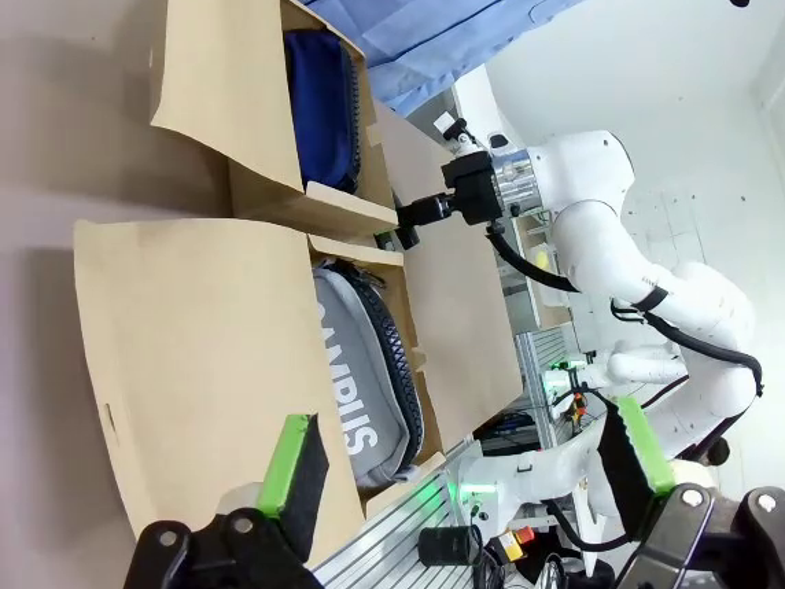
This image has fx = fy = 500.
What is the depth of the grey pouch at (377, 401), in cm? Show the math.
Real size: about 20.7 cm
Endpoints: (347, 263), (395, 479)
Size in the image = sqrt((395 - 347)^2 + (479 - 263)^2) = 221 px
Distance from the camera = focal length * real size / size in the image = 500 * 20.7 / 221 = 46.8 cm
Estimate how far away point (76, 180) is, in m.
0.28
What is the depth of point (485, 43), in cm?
80.1
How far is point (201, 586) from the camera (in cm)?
8.6
